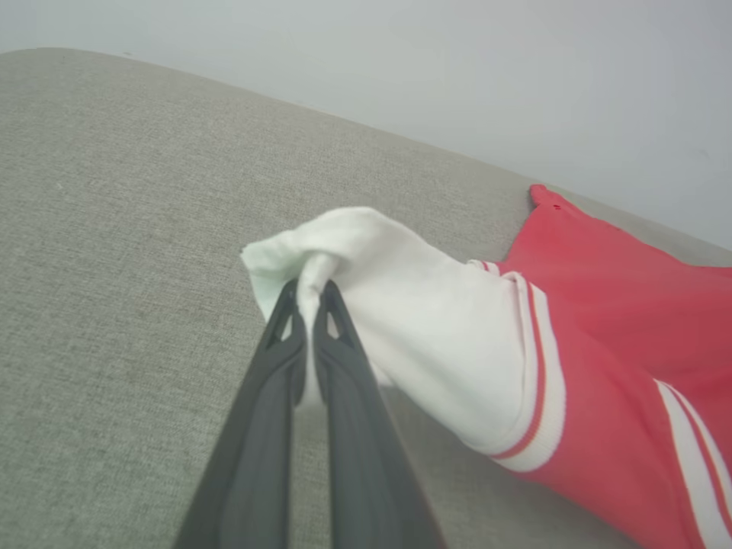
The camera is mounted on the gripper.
Question: Find the depth of the spot at (34, 501). I need it in millimetres.
Answer: 115 mm

Question: Kindly provide the distance between the spot at (34, 501) and the spot at (173, 408). I need it in millimetres.
Answer: 53 mm

Question: checking depth order, the spot at (173, 408) or the spot at (621, 207) nearer the camera?
Answer: the spot at (173, 408)

Question: distance camera the spot at (509, 123)
I need it in millimetres.
Answer: 593 mm

